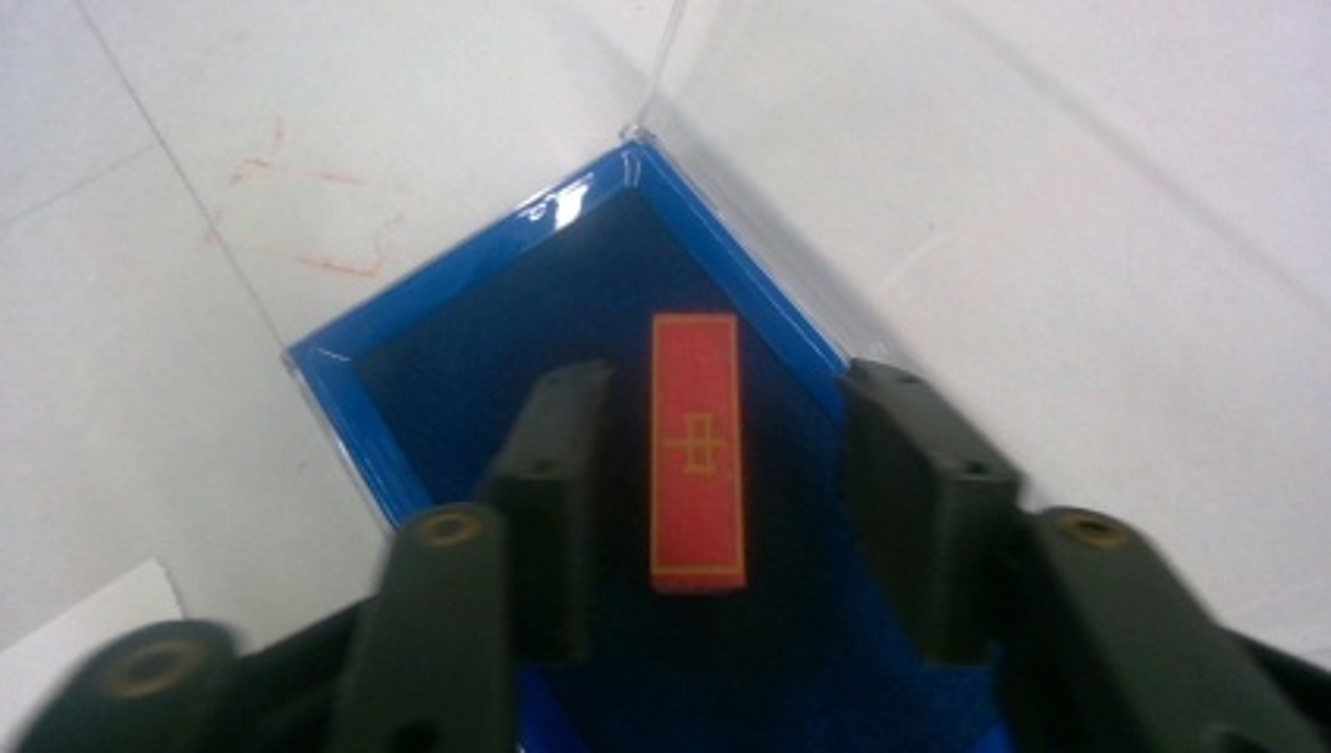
required jaw opening for the red oblong block at pixel (x=698, y=450): 1.2 cm
the open blue box at pixel (x=472, y=296) ↔ the red oblong block at pixel (x=698, y=450) distance: 6.5 cm
estimated depth of the red oblong block at pixel (x=698, y=450): 8.8 cm
